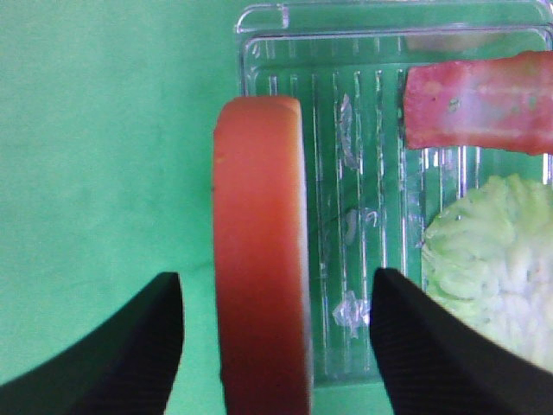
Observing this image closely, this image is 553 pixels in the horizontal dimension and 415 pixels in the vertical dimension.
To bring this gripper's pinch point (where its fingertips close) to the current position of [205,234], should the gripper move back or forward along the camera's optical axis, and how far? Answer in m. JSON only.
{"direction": "forward", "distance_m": 0.104}

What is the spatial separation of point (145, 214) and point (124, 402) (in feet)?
0.50

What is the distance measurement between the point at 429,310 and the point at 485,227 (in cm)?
14.6

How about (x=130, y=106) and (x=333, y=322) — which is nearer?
(x=130, y=106)

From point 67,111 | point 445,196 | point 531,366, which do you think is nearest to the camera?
point 531,366

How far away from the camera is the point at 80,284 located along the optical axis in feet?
0.73

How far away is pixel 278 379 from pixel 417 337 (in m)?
0.03

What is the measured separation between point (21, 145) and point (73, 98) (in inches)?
1.37

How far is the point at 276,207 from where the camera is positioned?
0.09 metres

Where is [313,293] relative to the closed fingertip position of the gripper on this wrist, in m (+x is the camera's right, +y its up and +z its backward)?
(0.021, -0.026, -0.113)

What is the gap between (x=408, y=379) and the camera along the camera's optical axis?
9.5 cm

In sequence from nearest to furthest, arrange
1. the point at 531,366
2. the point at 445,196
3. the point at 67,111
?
the point at 531,366
the point at 67,111
the point at 445,196

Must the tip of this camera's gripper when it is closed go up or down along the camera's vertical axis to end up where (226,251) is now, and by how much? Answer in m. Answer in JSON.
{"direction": "up", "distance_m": 0.019}

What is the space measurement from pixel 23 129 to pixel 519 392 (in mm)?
225

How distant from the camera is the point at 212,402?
23.7cm

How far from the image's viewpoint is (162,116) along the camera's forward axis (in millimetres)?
216

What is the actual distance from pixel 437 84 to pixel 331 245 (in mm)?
101

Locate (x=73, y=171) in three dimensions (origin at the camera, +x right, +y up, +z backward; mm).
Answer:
(-101, 9, -216)

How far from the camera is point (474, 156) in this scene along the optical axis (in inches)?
9.07

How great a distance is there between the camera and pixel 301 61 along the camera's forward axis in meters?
0.22

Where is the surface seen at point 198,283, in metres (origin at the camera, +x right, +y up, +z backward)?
(-0.041, -0.050, -0.228)

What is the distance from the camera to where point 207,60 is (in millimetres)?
215

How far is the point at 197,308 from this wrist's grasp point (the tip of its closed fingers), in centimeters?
12.1

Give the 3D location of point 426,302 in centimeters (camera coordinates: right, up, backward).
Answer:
(3.4, -2.6, -9.7)

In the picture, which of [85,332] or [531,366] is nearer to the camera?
[531,366]

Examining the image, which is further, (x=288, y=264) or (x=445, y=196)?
(x=445, y=196)

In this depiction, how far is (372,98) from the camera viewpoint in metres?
0.22
